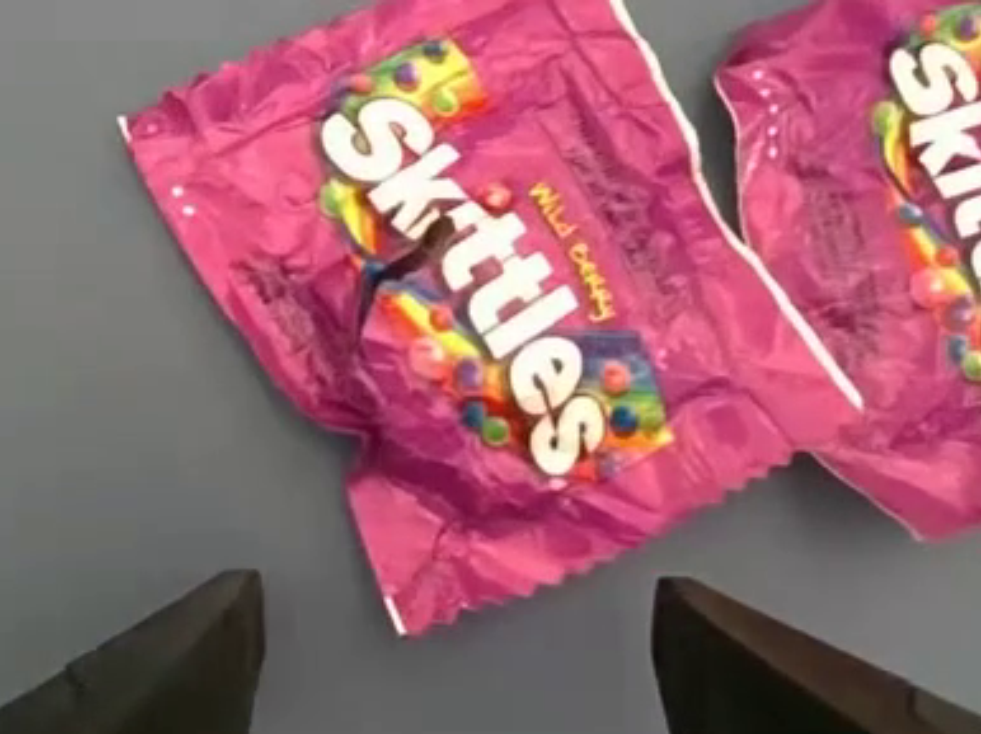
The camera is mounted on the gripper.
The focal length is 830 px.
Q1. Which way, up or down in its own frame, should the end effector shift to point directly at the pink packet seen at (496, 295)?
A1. up

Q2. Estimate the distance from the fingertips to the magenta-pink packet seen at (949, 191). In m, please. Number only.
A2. 0.089

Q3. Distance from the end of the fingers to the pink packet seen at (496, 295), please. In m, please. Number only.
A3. 0.040

